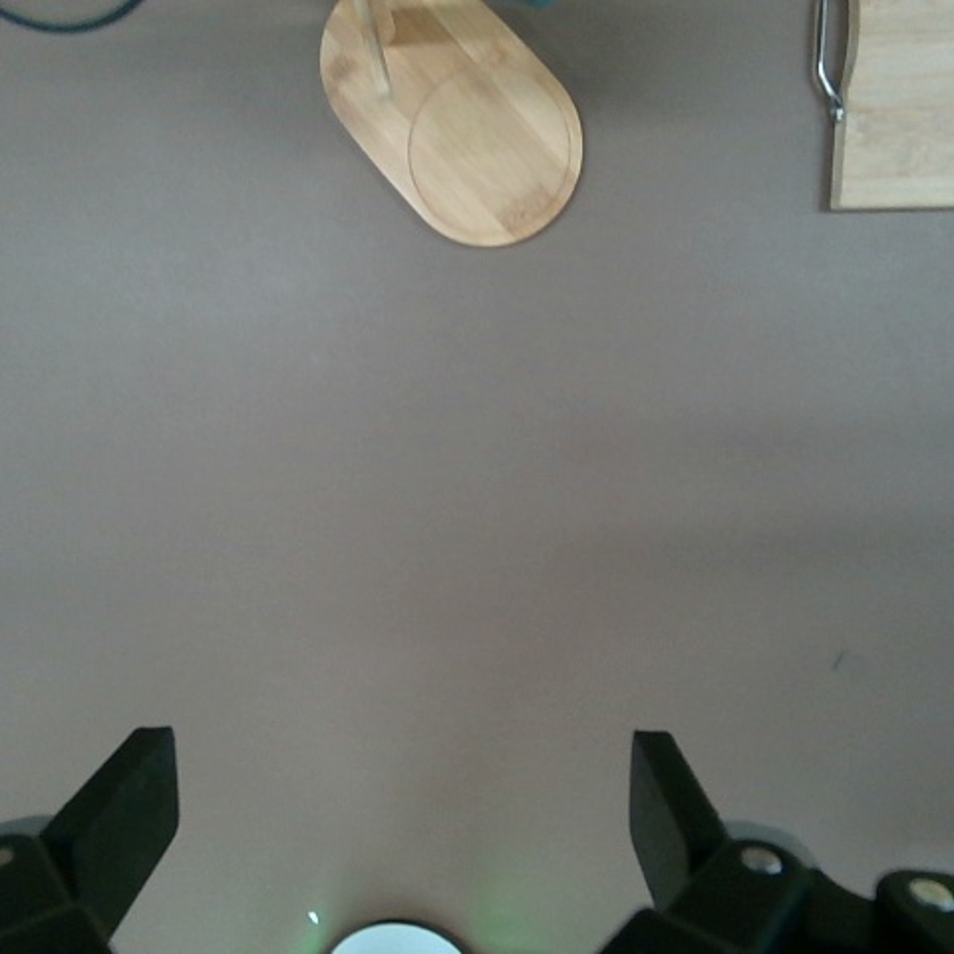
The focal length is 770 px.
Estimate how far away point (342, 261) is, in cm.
59.6
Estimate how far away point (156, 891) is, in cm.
70.9
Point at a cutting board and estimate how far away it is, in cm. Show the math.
Pixel: (474, 138)
Edge pixels: (380, 168), (522, 44)
Apparent size = sqrt((522 - 380)^2 + (168 - 44)^2) = 189 px
True size: about 13.5 cm
Depth = focal length * true size / apparent size = 770 * 13.5 / 189 = 55.0 cm
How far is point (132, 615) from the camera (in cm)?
65.8
